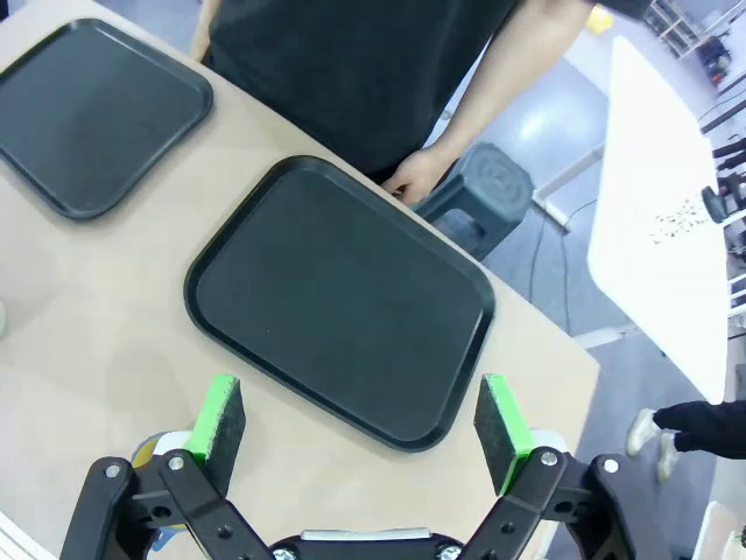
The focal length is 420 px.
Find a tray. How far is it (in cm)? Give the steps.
Position in the image: (335, 294)
Edge pixels: (227, 223), (469, 378)
Span in the image = sqrt((469 - 227)^2 + (378 - 223)^2) = 287 px
True span ≈ 34.5 cm
Depth = focal length * true span / span in the image = 420 * 34.5 / 287 = 50.5 cm
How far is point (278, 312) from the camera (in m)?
0.45
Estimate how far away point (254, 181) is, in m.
0.49
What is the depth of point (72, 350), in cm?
35.7
